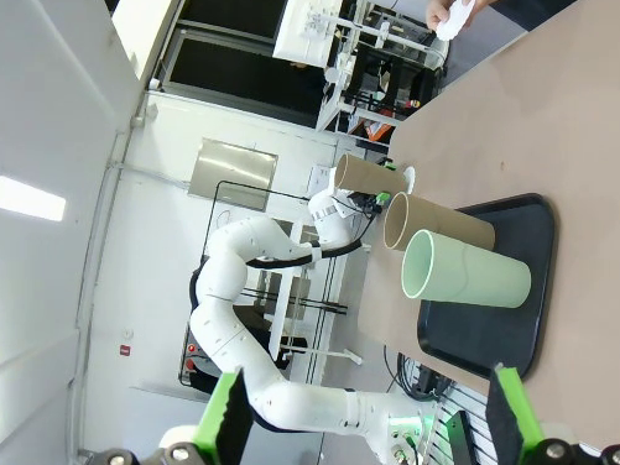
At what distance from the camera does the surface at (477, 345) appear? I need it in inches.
25.0 in

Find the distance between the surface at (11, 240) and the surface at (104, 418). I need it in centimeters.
242.2 cm

